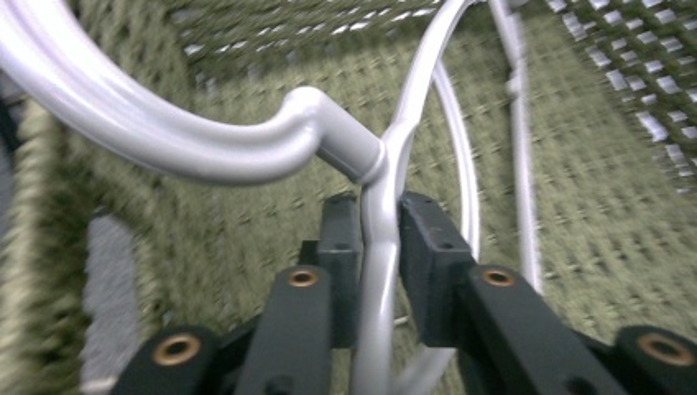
<question>What's the 3D distance the basket floor @ [617, 165] to pixel [540, 71] (millimeters)?</question>
<answer>75mm</answer>
<question>How far is pixel [540, 71] from me, looking through this camera (millimeters)?</question>
<answer>226mm</answer>
<question>Where along the depth axis is the basket floor @ [617, 165], counting from the camera (millimeters)?</question>
<answer>194mm</answer>
<question>How far away from the viewer does pixel [564, 20] sit (millimeters)?</question>
<answer>239mm</answer>
<question>Pixel [584, 203] — depth (millimeters)?</question>
<answer>186mm</answer>
